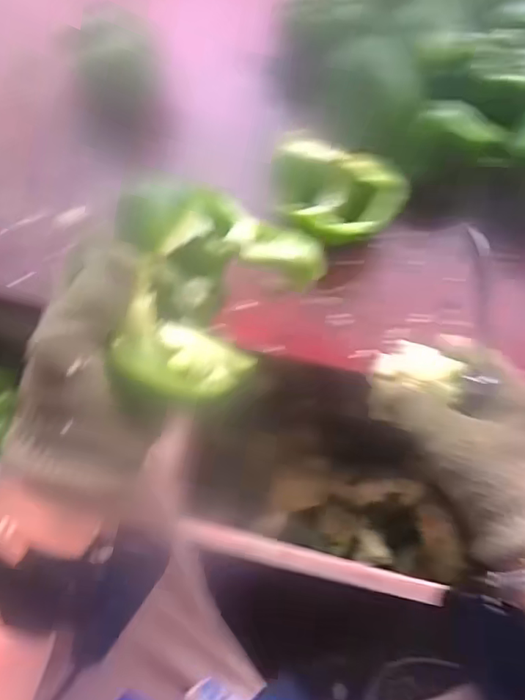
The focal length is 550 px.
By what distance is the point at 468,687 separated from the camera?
33.1 centimetres

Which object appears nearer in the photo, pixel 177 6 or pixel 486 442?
pixel 486 442

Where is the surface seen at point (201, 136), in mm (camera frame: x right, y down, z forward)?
(-74, -259, 662)

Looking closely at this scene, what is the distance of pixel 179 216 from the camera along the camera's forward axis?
0.269m

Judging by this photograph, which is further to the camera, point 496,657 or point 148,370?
point 496,657

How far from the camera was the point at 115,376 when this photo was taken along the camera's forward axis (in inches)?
10.27

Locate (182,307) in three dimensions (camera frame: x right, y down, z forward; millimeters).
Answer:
(-43, -23, 295)

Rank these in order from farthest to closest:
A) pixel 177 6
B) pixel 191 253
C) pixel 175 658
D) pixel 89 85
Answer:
pixel 177 6 → pixel 89 85 → pixel 175 658 → pixel 191 253

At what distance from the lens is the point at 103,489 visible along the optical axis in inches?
10.72

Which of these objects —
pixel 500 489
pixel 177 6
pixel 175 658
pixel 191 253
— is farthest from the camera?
pixel 177 6

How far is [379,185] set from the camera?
438mm

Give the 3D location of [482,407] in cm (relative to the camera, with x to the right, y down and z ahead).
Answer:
(13.3, 3.5, 33.0)

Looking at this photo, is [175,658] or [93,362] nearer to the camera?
[93,362]

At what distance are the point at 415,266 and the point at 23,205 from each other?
1.200 feet

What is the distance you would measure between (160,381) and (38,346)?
0.185ft

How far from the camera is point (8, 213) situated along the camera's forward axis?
20.06 inches

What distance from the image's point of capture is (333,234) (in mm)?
453

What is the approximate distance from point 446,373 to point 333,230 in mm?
168

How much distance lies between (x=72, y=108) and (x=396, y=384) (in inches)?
14.94

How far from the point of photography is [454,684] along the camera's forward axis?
1.106 feet

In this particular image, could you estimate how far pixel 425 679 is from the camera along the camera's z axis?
34.7 centimetres

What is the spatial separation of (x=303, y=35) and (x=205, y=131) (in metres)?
0.177

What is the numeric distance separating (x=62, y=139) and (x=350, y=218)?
0.279m
